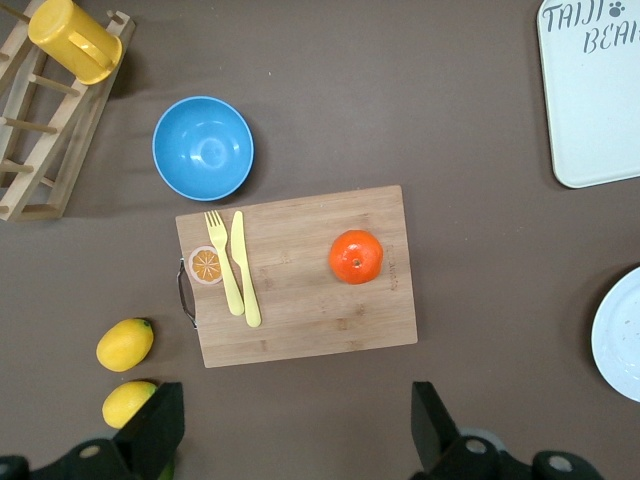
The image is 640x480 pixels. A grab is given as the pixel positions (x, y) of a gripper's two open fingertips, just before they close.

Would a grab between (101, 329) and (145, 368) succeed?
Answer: Yes

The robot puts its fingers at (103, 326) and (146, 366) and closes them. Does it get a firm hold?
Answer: Yes

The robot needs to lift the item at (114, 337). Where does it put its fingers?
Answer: [[111, 320], [147, 364]]

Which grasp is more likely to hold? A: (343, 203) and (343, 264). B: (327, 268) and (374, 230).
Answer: B

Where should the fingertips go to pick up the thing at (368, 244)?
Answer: [[325, 267], [387, 245]]

